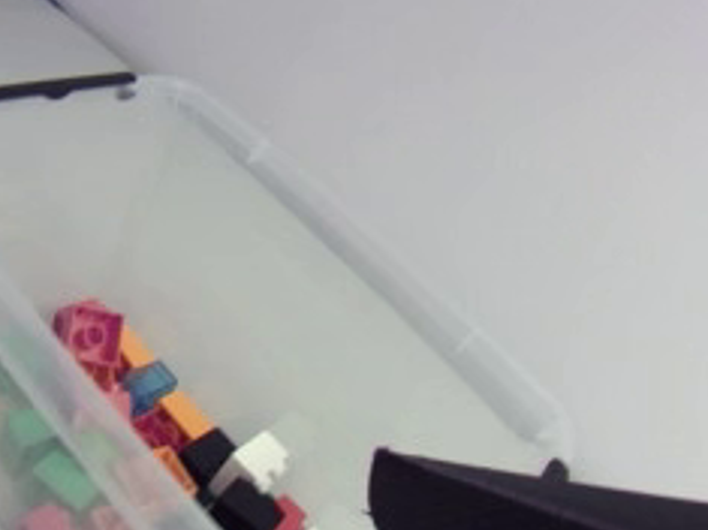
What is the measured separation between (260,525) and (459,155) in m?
0.380

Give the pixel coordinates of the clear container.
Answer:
(112, 236)

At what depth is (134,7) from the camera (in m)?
0.750

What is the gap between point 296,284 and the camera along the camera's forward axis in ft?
1.113

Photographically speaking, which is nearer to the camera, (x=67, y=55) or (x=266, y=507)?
(x=266, y=507)

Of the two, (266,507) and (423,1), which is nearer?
(266,507)

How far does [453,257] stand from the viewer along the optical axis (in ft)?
2.005

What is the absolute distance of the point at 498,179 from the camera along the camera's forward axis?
57.5cm

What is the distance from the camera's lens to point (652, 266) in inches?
20.34

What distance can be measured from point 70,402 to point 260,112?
1.799ft

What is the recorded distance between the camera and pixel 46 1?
0.817 metres

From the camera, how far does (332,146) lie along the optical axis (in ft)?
2.152

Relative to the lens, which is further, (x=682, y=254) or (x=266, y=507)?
(x=682, y=254)

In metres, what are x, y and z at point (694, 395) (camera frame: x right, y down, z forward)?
(0.289, 0.101, 0.513)

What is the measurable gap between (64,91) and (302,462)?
22.6 centimetres

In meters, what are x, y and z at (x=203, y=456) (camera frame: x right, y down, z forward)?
(-0.080, 0.106, 0.361)

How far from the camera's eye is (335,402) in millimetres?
338

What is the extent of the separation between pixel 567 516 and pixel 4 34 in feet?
2.650
